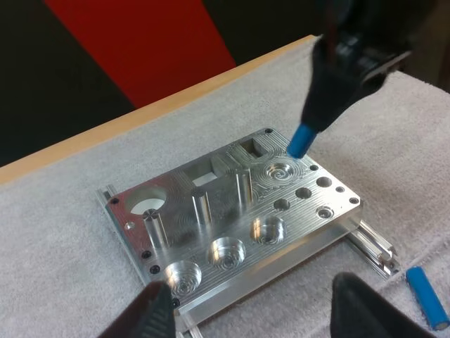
After a horizontal flip of the image, would the blue cylinder at (x=301, y=140) sit on the left side of the metal fixture?

yes

Suppose you tipped the photo onto its side so its top edge faced right. Which of the metal fixture or the blue cylinder at (x=301, y=140) would sit nearer the right edge?

the blue cylinder

Gust hitting the blue cylinder at (x=301, y=140) on its outward-facing side: would it move left or right in the photo?

left

To bring the camera into contact with one of the metal fixture or the blue cylinder at (x=301, y=140), which needs more travel?

the metal fixture

